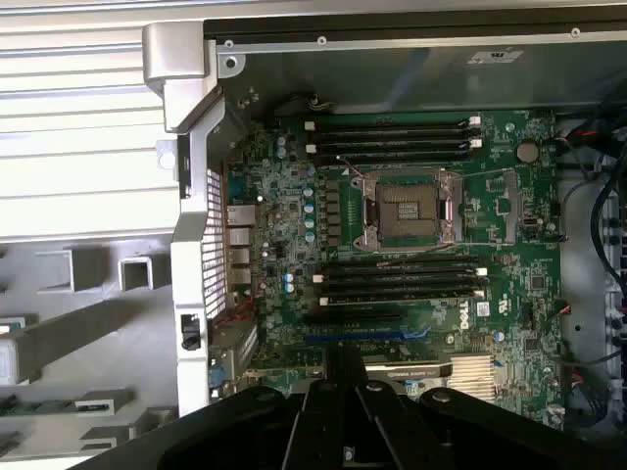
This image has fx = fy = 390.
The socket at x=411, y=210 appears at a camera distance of 35.5 centimeters.
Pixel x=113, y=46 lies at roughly 37.2 centimeters from the camera.
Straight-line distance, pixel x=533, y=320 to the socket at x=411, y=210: 15.7 centimeters.
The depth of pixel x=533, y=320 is 36.2 centimeters.
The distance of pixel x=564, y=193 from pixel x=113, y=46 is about 46.4 centimeters.
